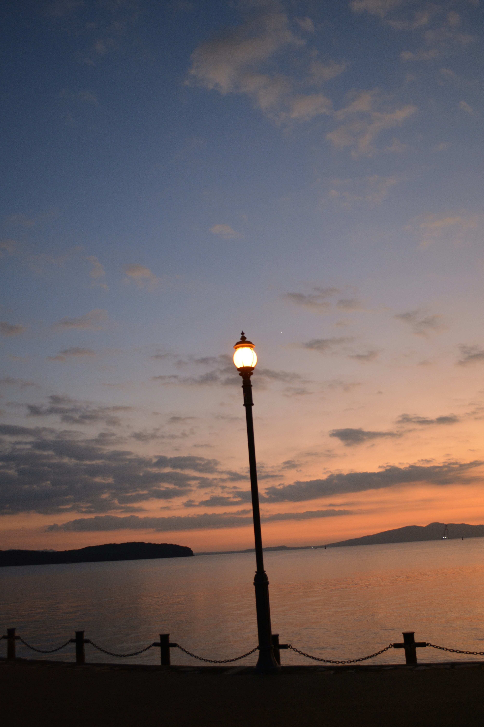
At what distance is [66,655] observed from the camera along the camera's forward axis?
113ft

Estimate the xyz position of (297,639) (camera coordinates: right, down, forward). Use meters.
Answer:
(3.58, 17.74, 34.55)

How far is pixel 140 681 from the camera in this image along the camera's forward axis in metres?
11.1

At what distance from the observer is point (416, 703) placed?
788cm

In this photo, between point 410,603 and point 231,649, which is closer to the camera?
point 231,649

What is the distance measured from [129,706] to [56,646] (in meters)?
32.4

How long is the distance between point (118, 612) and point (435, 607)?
32.7 m

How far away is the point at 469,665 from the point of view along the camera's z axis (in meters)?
10.1

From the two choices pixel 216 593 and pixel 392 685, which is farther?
pixel 216 593

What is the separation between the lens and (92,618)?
54375 millimetres

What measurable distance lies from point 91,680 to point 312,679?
16.1ft

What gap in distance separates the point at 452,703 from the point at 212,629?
37.9 metres

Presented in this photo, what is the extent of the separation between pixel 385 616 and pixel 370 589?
2861 cm

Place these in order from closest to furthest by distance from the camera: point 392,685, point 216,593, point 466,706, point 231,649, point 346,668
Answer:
point 466,706, point 392,685, point 346,668, point 231,649, point 216,593

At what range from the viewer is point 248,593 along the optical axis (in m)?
76.4

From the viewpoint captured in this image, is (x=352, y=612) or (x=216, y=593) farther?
(x=216, y=593)

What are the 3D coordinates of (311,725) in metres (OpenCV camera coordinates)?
(0.94, 4.88, 7.25)

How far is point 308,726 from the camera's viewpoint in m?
7.23

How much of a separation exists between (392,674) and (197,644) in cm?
2900

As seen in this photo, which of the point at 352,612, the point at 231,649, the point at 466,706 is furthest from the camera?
the point at 352,612

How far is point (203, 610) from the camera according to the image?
56.3m

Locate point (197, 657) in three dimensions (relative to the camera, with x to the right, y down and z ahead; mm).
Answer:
(-926, 6185, 11317)

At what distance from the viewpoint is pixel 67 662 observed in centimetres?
1450
